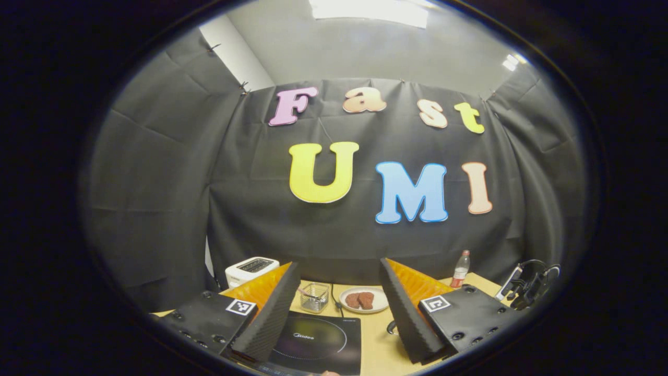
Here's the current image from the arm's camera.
(1) Which object has the greater depth, point (431,182) or point (236,293)?
Solution: Point (431,182).
(2) I want to know how far point (280,138) is from the camera.
Solution: 35.3 inches.
(3) Depth to point (433,162), please.
Solution: 29.9 inches.
(4) So how far away from us is point (216,238) in this picture?
Solution: 30.6 inches.
(5) How far would I have to move to get from point (373,138) to point (433,162) in a straight line?
Solution: 13.9 inches.
(6) What's the camera's distance to point (373,138)?
Solution: 32.8 inches.
(7) Estimate depth: point (258,247).
Solution: 30.3 inches.
